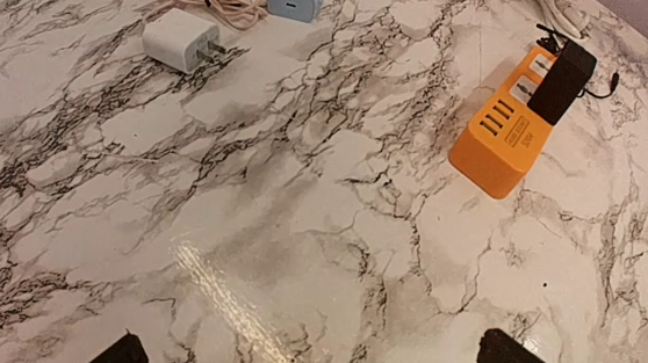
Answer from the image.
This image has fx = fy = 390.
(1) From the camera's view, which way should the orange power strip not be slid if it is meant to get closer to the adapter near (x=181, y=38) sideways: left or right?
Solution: right
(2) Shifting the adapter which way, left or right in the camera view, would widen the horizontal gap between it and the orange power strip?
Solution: left
